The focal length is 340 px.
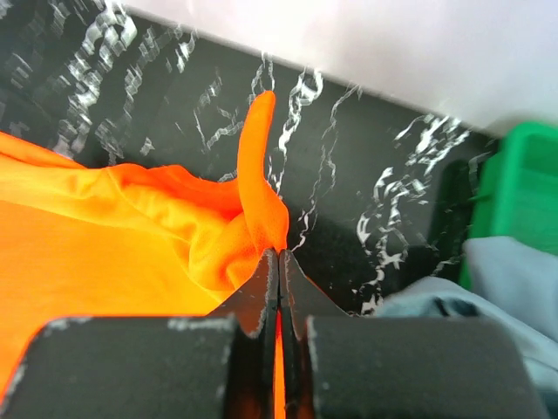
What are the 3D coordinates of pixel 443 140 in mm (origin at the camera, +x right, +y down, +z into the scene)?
(161, -73, 339)

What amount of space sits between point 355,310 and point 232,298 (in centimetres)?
24.6

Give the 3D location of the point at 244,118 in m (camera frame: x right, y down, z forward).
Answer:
(-0.038, -0.094, 0.340)

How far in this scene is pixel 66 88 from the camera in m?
0.34

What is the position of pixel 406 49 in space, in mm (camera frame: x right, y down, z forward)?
(100, -132, 273)

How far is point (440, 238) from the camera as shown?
325 millimetres

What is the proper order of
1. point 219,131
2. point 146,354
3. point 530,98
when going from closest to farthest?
point 146,354, point 530,98, point 219,131

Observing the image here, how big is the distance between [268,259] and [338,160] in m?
0.22

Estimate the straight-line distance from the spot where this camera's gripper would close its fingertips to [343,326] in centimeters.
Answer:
11.6

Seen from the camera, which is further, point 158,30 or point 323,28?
point 158,30

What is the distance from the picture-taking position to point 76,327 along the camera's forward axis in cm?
3.3

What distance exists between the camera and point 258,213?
16.4cm

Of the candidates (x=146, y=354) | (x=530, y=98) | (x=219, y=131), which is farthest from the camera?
(x=219, y=131)

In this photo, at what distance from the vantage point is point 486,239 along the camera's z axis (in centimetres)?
25.2

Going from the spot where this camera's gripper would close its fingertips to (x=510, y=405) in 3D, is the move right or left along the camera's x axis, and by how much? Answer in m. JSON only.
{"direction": "right", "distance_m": 0.021}

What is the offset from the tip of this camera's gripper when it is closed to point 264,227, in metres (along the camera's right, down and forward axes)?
(-0.007, -0.013, 0.010)

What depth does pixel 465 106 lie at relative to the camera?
12.43 inches

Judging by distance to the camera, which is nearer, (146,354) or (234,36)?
(146,354)

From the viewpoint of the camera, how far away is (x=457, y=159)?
337 mm

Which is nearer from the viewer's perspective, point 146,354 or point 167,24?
point 146,354

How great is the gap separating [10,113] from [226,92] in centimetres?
21.7

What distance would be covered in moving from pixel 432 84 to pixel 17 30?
417 millimetres

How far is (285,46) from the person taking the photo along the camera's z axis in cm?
32.7

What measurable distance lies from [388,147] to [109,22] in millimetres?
316

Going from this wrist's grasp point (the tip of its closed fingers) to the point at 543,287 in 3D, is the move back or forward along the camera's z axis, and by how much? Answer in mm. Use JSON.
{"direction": "forward", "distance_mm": 64}

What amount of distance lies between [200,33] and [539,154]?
1.137ft

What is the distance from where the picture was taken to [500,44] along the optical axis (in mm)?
236
